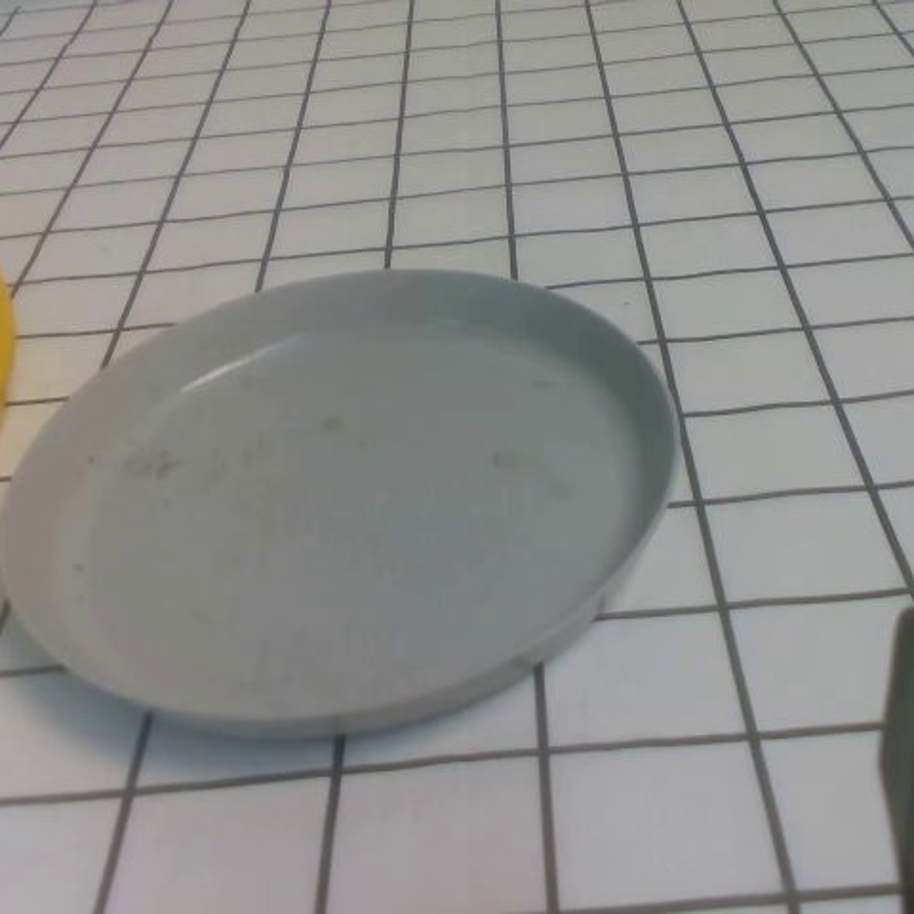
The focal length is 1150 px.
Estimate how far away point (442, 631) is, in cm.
29.4
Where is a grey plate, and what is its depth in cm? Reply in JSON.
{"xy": [337, 496], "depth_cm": 33.6}
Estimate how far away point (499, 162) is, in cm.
49.2
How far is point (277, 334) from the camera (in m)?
0.390
